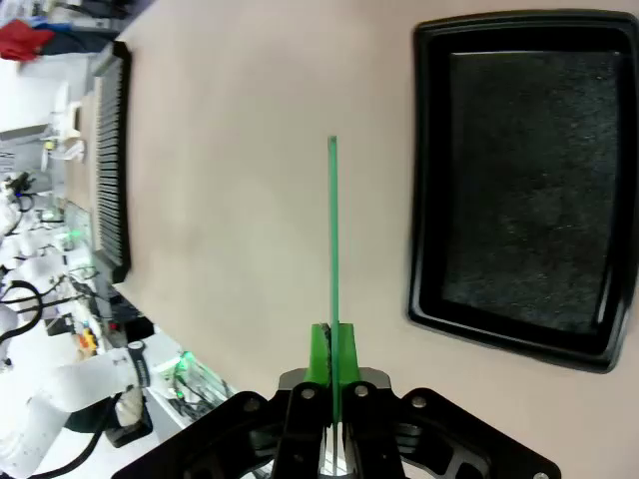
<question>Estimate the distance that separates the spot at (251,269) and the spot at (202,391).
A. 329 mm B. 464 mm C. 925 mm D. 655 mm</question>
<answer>D.</answer>
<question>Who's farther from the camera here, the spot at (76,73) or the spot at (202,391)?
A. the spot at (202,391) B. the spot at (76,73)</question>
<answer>B.</answer>
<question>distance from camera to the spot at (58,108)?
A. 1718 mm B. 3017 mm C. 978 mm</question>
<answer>B.</answer>
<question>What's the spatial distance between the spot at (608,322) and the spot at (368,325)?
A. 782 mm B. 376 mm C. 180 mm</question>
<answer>C.</answer>
